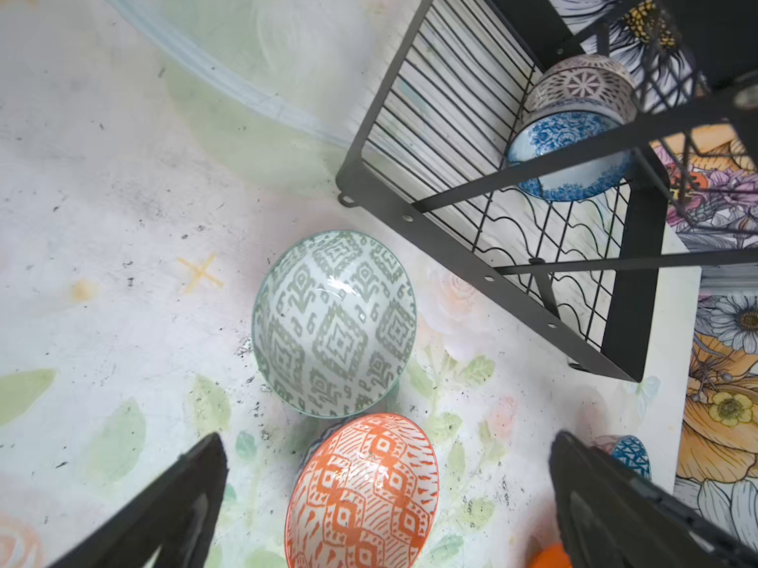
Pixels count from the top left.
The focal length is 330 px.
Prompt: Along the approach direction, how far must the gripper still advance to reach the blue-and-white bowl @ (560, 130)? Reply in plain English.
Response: The axial distance from the jaws to the blue-and-white bowl @ (560, 130) is 0.333 metres.

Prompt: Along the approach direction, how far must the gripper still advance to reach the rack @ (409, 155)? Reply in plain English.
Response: The axial distance from the jaws to the rack @ (409, 155) is 0.278 metres.

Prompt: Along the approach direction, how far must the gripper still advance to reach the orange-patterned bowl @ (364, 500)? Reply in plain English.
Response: The axial distance from the jaws to the orange-patterned bowl @ (364, 500) is 0.101 metres.

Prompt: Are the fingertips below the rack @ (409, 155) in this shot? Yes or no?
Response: Yes.

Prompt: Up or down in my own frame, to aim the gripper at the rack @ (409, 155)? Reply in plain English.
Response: For pointing at the rack @ (409, 155), the required vertical shift in gripper coordinates is up.

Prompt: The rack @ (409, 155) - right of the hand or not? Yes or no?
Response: yes

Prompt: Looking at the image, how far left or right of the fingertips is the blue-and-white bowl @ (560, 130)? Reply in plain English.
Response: The lateral move that lines the hand up with the blue-and-white bowl @ (560, 130) is 0.197 metres to the right.

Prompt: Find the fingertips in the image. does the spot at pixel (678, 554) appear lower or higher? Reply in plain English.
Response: The spot at pixel (678, 554) is lower in the image.

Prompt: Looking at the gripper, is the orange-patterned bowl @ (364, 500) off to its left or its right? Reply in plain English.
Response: Relative to the gripper, the orange-patterned bowl @ (364, 500) is on the left.

